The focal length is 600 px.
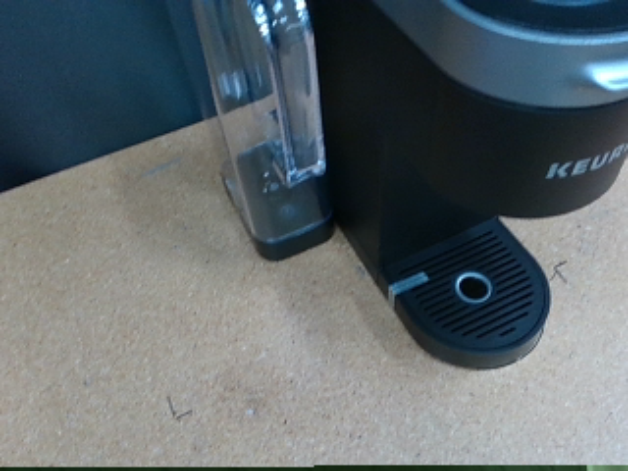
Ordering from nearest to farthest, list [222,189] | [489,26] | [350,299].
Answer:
[489,26] → [350,299] → [222,189]

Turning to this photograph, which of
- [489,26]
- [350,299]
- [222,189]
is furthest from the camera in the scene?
[222,189]

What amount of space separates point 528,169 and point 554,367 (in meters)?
0.242

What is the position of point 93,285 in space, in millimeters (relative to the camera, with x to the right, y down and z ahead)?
(-206, 45, 539)

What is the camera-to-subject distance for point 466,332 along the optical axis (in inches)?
18.08

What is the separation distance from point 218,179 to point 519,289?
0.306 metres

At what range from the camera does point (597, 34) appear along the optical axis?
0.228m

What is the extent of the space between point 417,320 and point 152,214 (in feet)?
0.917

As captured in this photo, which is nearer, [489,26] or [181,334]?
[489,26]

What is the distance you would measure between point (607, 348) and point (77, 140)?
527mm

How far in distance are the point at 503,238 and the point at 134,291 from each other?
12.71 inches

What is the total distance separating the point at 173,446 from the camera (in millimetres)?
451

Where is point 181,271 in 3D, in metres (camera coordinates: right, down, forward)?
(-0.128, 0.033, 0.542)

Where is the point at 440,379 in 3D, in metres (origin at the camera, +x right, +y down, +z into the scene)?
(0.091, 0.112, 0.468)

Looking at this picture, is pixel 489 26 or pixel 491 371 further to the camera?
pixel 491 371

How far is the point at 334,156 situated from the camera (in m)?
0.474

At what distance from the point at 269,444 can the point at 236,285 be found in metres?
0.143

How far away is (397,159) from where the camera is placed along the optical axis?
400mm

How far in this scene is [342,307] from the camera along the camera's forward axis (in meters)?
0.511

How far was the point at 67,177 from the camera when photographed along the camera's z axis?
24.36 inches

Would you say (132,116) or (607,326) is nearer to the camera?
(607,326)

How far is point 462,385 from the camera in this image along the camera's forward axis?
0.464 m

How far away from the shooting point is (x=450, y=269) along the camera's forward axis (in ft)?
1.618
